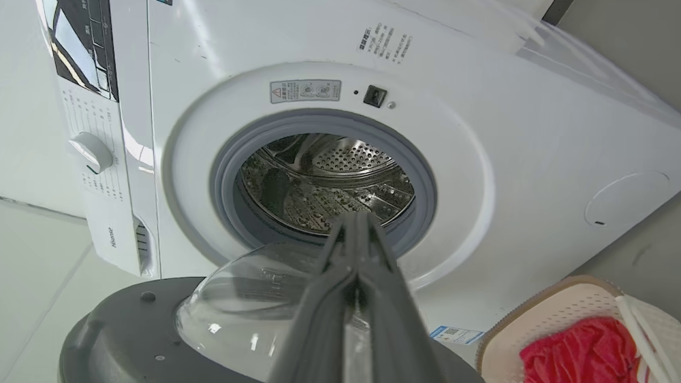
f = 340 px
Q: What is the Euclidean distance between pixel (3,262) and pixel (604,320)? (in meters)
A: 1.751 m.
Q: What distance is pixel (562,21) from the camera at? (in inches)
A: 32.7 in.
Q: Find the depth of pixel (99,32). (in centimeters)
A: 35.2 cm.
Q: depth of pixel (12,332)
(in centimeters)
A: 105.3 cm.
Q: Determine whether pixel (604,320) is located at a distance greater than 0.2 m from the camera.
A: Yes.
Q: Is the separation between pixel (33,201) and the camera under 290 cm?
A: Yes.
